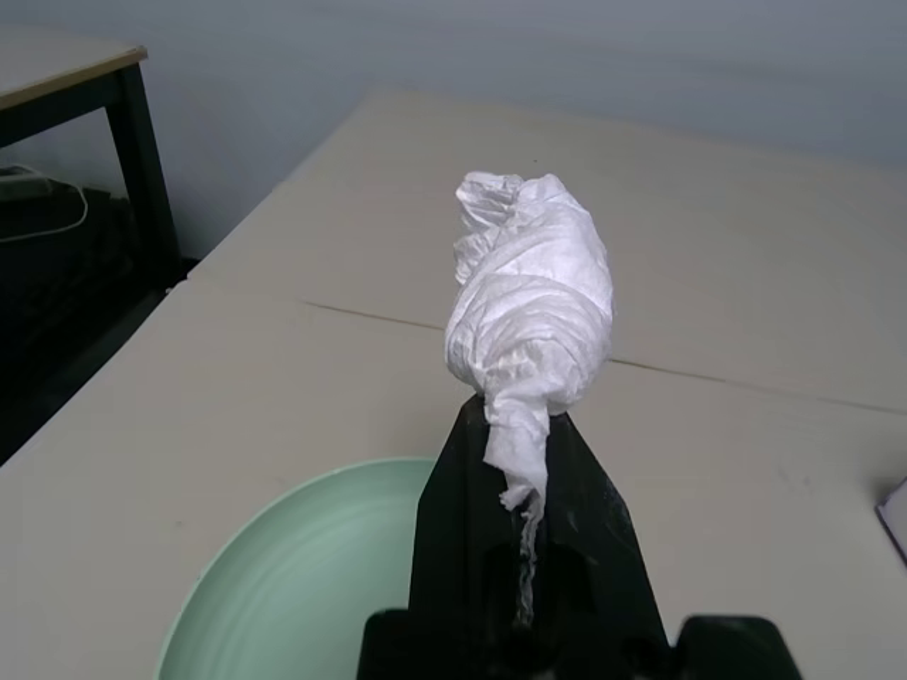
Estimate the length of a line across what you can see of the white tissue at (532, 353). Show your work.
Real span ≈ 3.2 cm
Edge pixels: (446, 346), (604, 359)
Span in the image = √((604 − 446)² + (359 − 346)²) = 159 px
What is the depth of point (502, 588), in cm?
7.7
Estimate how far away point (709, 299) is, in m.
0.483
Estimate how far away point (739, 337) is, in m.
0.443
